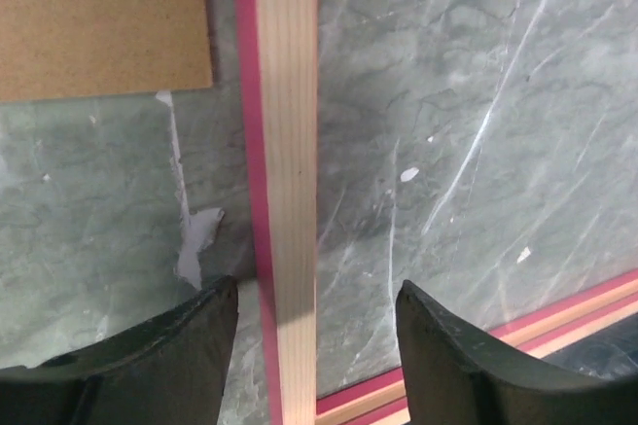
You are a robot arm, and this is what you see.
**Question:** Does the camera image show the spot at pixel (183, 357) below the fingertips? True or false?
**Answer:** true

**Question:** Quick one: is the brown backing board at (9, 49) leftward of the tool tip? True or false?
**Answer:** true

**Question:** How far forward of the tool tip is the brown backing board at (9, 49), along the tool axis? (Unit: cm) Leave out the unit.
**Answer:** 0.6

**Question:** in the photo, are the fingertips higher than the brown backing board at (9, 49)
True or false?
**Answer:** false

